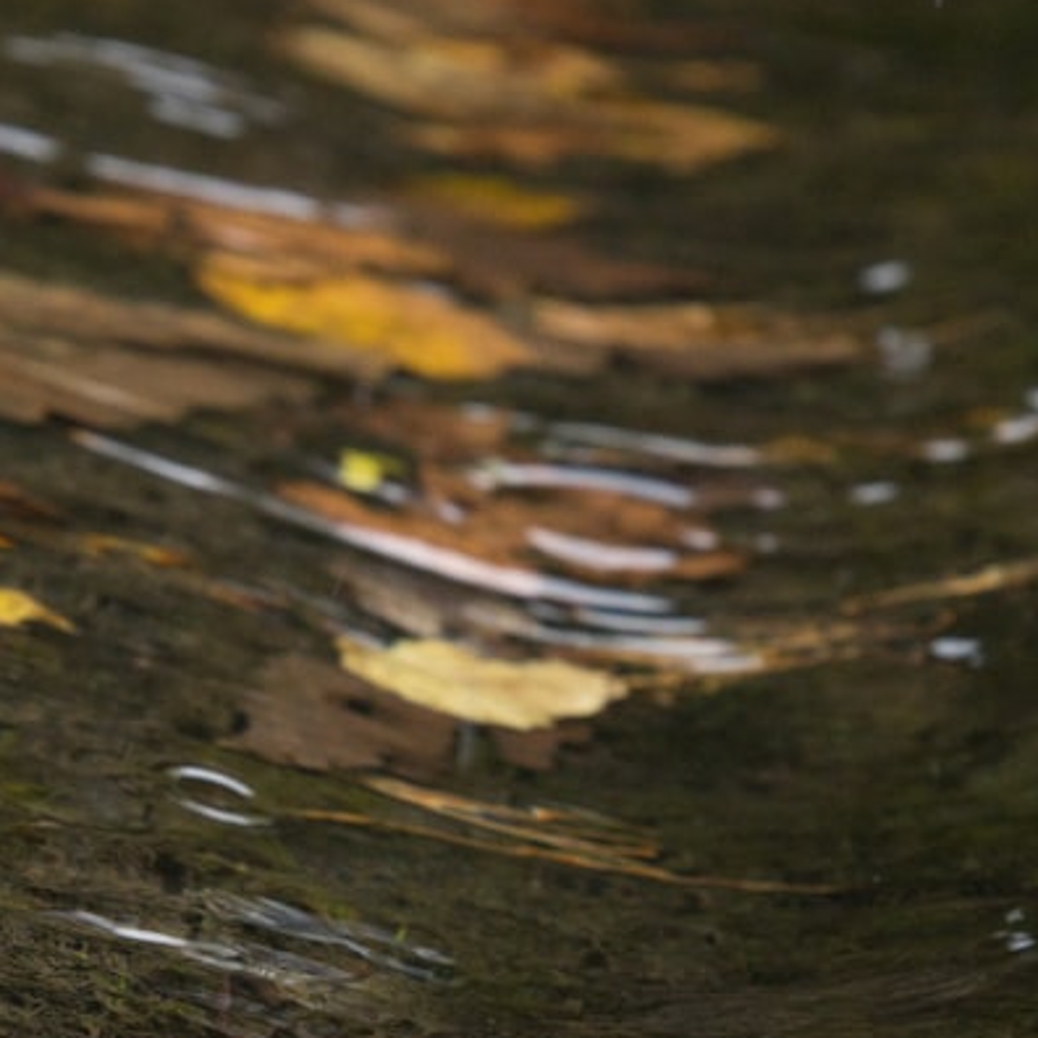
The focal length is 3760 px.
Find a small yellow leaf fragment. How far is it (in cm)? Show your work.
Location: (368, 315)
Endpoints: (197, 273), (533, 357)
Size in pixels = √((533 - 197)² + (357 - 273)²) = 346 px
Actual size ≈ 5.9 cm
Distance from the camera = focal length × actual size / size in pixels = 3760 × 5.9 / 346 = 64.1 cm
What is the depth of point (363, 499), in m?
0.566
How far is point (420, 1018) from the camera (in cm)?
41.6
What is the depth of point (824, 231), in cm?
72.4
